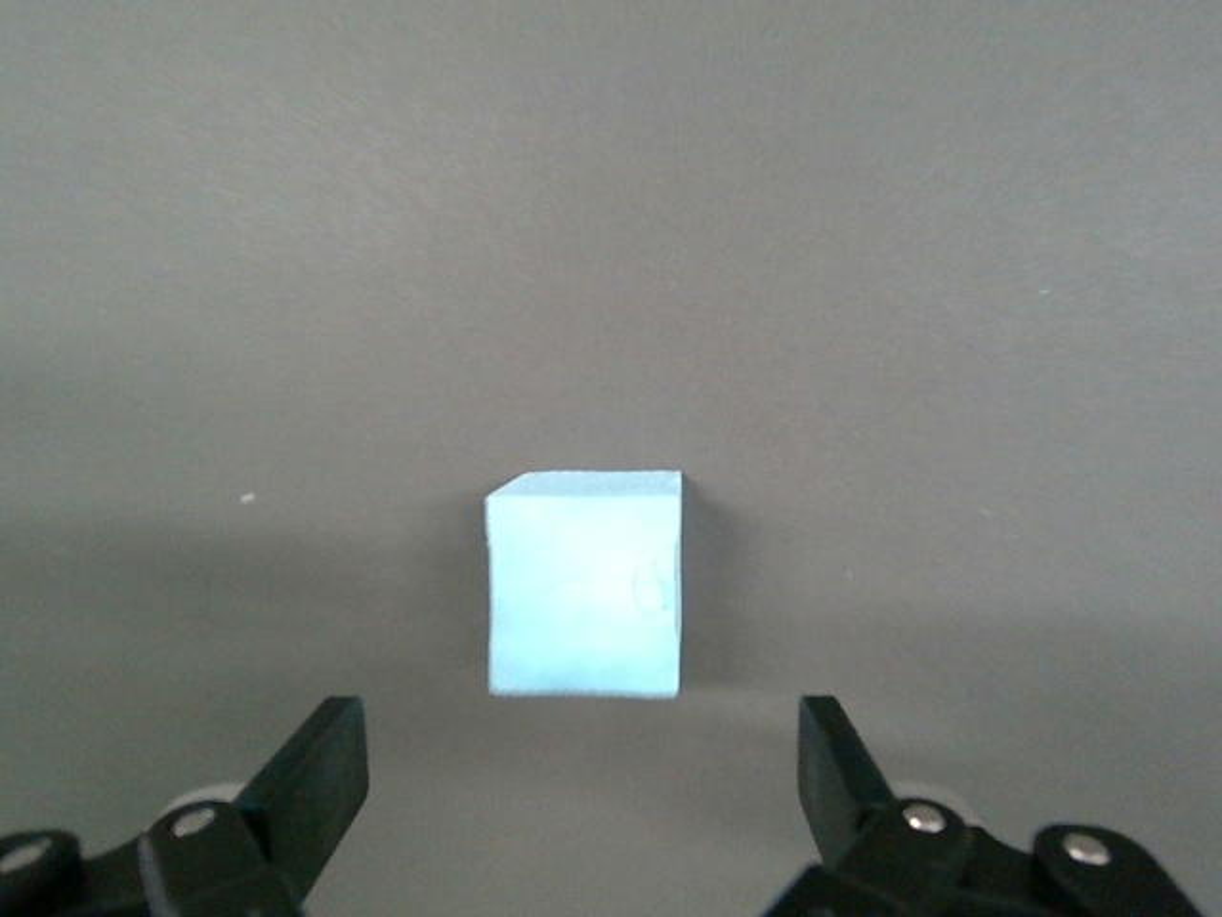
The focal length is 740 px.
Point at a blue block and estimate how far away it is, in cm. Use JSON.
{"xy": [585, 585], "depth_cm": 21.7}
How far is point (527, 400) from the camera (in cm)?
27.2
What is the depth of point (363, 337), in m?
0.27
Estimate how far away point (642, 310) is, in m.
0.27
